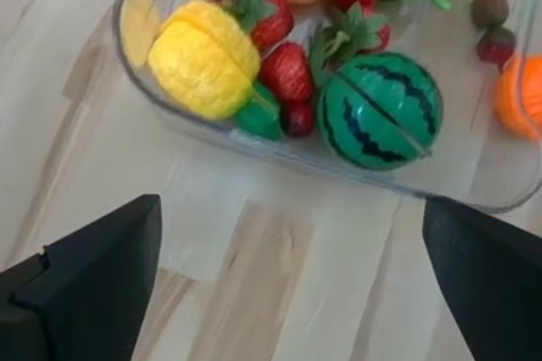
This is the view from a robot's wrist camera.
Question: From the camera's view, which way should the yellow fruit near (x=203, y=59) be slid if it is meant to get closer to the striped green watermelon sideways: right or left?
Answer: Right

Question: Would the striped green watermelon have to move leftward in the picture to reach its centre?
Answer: Yes

